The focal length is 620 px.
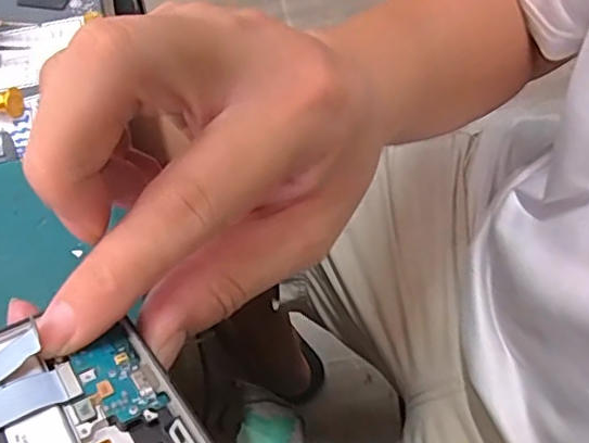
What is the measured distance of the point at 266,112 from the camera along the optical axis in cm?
16.8

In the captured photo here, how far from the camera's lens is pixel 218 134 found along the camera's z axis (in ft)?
0.537

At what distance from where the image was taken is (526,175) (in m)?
0.438

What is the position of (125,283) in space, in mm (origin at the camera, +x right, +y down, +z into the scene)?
(-44, 16, 154)

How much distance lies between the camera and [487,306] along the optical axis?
0.424 meters

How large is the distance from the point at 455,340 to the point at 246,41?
335 mm

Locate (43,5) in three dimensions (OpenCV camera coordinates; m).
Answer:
(-0.129, -0.110, 0.299)

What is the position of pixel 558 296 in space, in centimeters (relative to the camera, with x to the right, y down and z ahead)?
(13.2, 3.9, 35.5)

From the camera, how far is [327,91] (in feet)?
0.572

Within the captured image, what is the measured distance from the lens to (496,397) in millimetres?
399

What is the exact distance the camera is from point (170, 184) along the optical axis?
0.155 meters

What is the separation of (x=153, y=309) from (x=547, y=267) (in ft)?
0.877

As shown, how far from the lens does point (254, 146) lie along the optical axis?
166 mm

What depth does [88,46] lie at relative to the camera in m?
0.132
